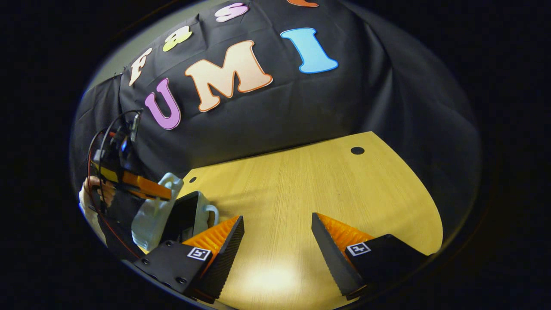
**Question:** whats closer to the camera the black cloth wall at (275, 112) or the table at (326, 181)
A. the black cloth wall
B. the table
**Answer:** B.

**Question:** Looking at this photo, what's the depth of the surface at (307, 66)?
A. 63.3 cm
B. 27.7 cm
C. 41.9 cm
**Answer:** C.

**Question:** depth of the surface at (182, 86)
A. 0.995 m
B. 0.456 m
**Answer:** B.

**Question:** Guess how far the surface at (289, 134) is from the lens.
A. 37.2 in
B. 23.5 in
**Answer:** B.

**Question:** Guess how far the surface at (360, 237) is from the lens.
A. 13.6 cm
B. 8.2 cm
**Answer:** B.

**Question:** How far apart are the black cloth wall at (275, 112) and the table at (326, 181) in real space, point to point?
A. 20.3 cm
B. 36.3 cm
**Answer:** B.

